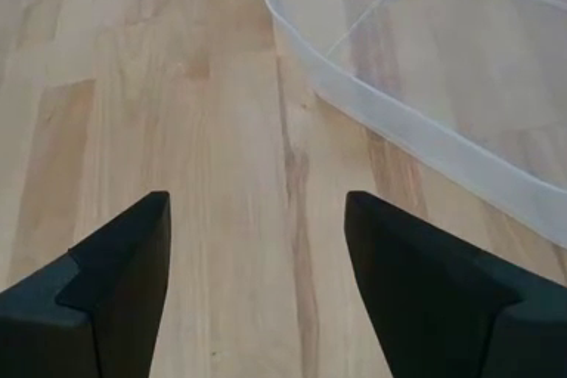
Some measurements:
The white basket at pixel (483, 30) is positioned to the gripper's right.
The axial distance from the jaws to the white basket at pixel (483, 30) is 0.184 metres.
